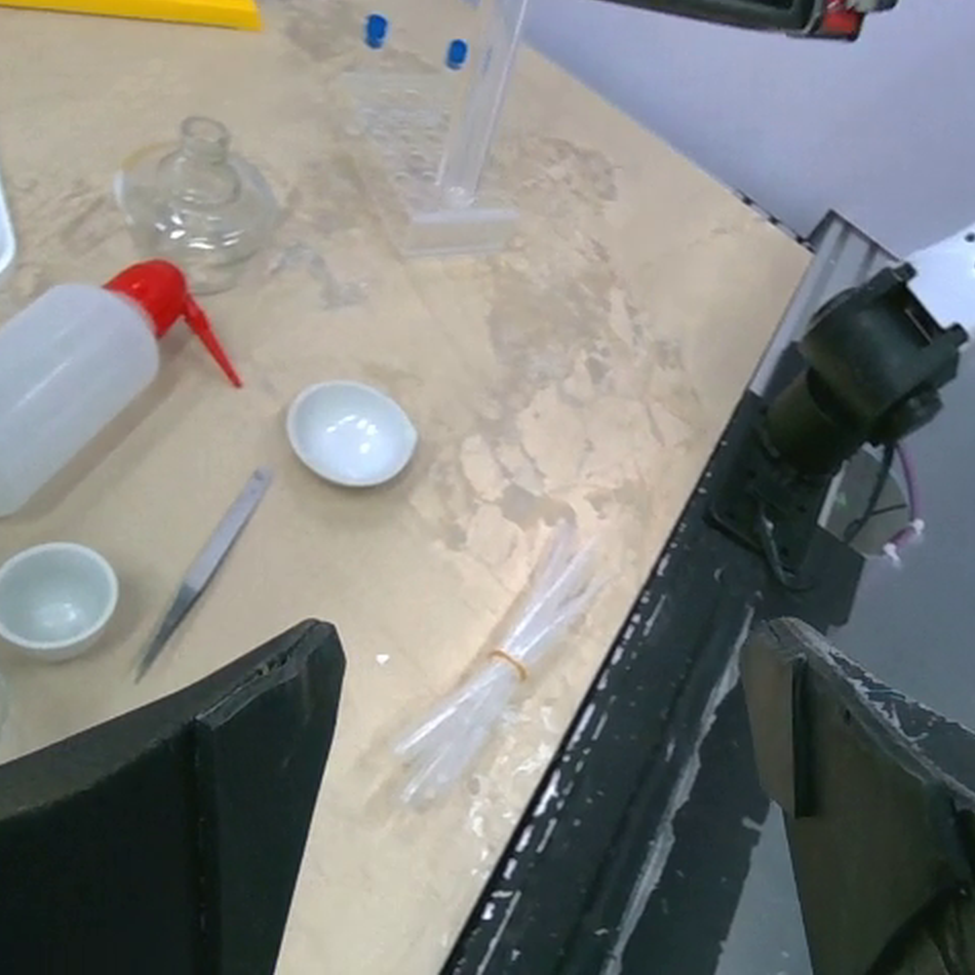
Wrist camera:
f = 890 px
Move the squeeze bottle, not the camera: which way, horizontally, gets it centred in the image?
right
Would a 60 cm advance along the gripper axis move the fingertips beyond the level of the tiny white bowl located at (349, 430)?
yes
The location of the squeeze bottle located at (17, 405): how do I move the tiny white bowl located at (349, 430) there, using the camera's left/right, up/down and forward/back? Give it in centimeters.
left: 11.1 cm, then up: 0.3 cm, then back: 10.2 cm
